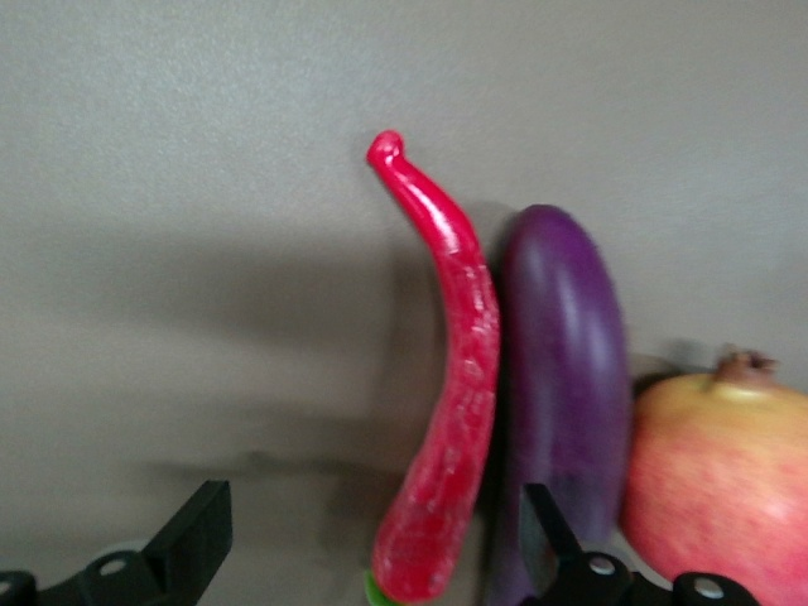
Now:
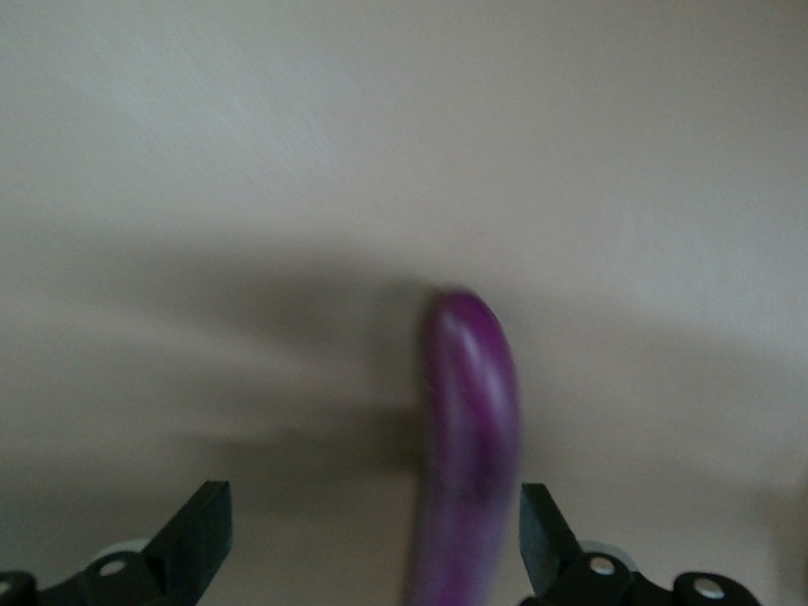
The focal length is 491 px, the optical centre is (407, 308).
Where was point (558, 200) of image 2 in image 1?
[668, 95]
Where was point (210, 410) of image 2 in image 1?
[237, 388]
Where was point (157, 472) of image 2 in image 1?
[177, 468]
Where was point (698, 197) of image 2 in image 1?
out of view
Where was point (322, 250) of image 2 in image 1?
[367, 173]
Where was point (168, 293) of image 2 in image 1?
[174, 238]
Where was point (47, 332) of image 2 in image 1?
[26, 295]
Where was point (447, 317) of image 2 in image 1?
[538, 249]
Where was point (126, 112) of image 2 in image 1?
out of view
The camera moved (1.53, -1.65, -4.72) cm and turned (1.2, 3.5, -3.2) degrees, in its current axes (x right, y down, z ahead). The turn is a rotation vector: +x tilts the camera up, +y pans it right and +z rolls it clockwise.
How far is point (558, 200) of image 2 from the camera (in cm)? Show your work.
In image 1: (668, 95)
Lens distortion: small
With the camera's turn undone = (668, 95) rotated by (-1.2, -3.5, 3.2) degrees = (639, 127)
Disparity in x = 639 − 558 = 81 px
Pixels from centre = 639 − 407 = 232 px
Depth = (focal length × move right − pixels from centre × move ahead) ÷ disparity = (491 × 1.53 − 232 × (-4.72)) ÷ 81 = (751.23 − (-1095.04)) ÷ 81 = 1846.27 ÷ 81 = 22.8 cm
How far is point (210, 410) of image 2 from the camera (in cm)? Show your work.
In image 1: (237, 388)
Lens distortion: small
With the camera's turn undone = (237, 388) rotated by (-1.2, -3.5, 3.2) degrees = (197, 390)
Disparity in y = 390 − 410 = -20 px
Pixels from centre = 390 − 308 = 82 px
Depth = (focal length × move down − pixels from centre × move ahead) ÷ disparity = (491 × (-1.65) − 82 × (-4.72)) ÷ (-20) = (-810.15 − (-387.04)) ÷ (-20) = -423.11 ÷ (-20) = 21.2 cm
